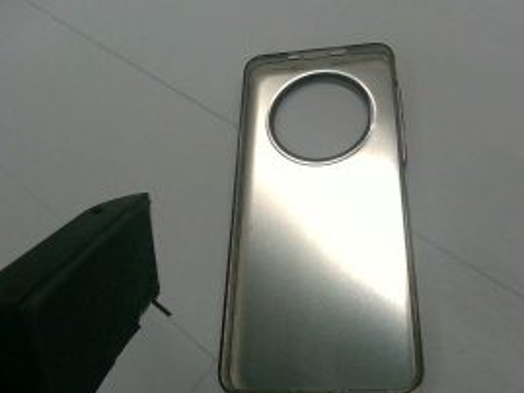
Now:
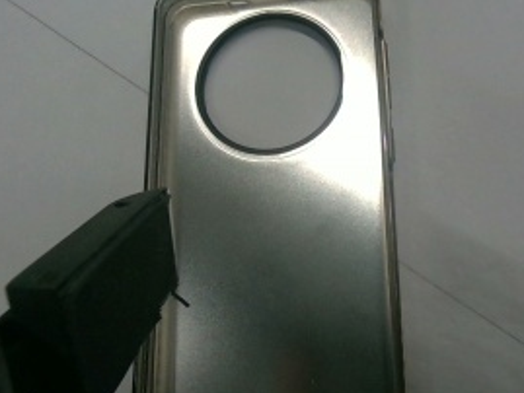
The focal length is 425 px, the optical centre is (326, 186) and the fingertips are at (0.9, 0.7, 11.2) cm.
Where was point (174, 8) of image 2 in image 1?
[256, 70]
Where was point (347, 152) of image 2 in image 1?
[373, 161]
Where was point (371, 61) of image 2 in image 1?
[389, 101]
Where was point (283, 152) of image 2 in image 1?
[327, 160]
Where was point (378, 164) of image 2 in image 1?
[396, 168]
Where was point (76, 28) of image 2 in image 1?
[187, 84]
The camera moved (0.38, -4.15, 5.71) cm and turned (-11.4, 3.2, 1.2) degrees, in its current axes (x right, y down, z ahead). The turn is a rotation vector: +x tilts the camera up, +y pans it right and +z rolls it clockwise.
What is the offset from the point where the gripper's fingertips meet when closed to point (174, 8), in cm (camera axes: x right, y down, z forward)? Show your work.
Match in image 1: (256, 70)
Lens distortion: small
Without the rotation = (256, 70) rotated by (11.4, -3.2, -1.2) degrees = (221, -28)
Parallax in x = 221 - 174 = 47 px
Pixels from centre = 221 - 326 = -105 px
Depth = (focal length · move right - pixels from centre · move ahead) / parallax = (425 · 0.38 - (-105) · 5.71) / 47 = (161.5 - (-599.55)) / 47 = 761.05 / 47 = 16.2 cm
Right of the camera = (x - centre x) · depth / focal length = (174 - 326) · 16.2 / 425 = -5.8 cm
Down from the camera = (y - centre y) · depth / focal length = (8 - 186) · 16.2 / 425 = -6.8 cm
Offset = (right, down, depth) - fingertips = (-5.8, -6.8, 16.2) - (0.9, 0.7, 11.2) = (-6.7, -7.5, 5.0) cm
Is that point where the fingertips would close? no
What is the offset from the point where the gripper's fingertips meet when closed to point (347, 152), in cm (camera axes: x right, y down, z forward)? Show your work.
Match in image 1: (373, 161)
Lens distortion: small
Without the rotation = (373, 161) rotated by (11.4, -3.2, -1.2) degrees = (349, 74)
Parallax in y = 74 - 152 = -78 px
Pixels from centre = 74 - 186 = -112 px
Depth = (focal length · move down - pixels from centre · move ahead) / parallax = (425 · (-4.15) - (-112) · 5.71) / (-78) = (-1763.75 - (-639.52)) / (-78) = -1124.23 / (-78) = 14.4 cm
Right of the camera = (x - centre x) · depth / focal length = (347 - 326) · 14.4 / 425 = 0.7 cm
Down from the camera = (y - centre y) · depth / focal length = (152 - 186) · 14.4 / 425 = -1.2 cm
Offset = (right, down, depth) - fingertips = (0.7, -1.2, 14.4) - (0.9, 0.7, 11.2) = (-0.2, -1.9, 3.2) cm
Is that point where the fingertips would close? no
